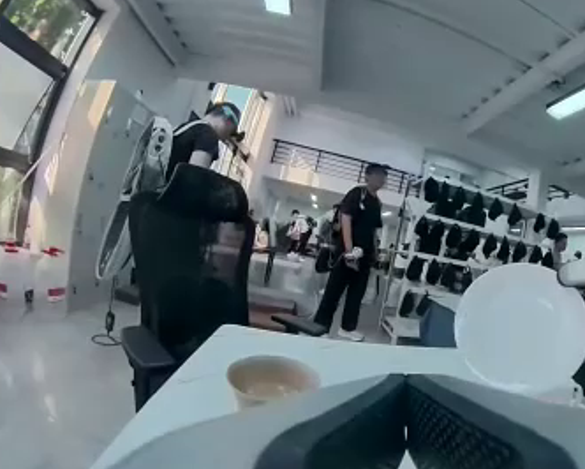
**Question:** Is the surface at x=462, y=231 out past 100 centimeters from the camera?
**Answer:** Yes.

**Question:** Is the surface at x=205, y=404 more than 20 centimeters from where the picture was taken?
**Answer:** Yes.

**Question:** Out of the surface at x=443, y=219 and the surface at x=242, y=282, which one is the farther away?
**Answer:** The surface at x=443, y=219.

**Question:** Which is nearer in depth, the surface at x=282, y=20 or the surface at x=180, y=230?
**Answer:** The surface at x=180, y=230.

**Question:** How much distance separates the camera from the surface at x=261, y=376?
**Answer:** 36.4 centimeters.

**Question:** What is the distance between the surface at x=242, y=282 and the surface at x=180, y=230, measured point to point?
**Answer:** 33.5 centimeters.

